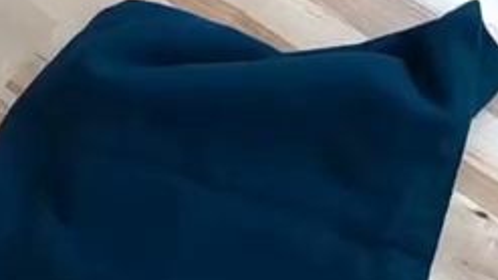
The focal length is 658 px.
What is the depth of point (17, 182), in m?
0.321
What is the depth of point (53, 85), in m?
0.319
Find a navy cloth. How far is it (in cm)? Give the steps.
Location: (218, 236)
Edge pixels: (17, 101), (430, 269)
Size in pixels = √((430 − 17)² + (269 − 101)²) = 446 px
Real size ≈ 21.6 cm
Distance = focal length × real size / size in pixels = 658 × 21.6 / 446 = 31.9 cm
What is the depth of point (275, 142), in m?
0.305
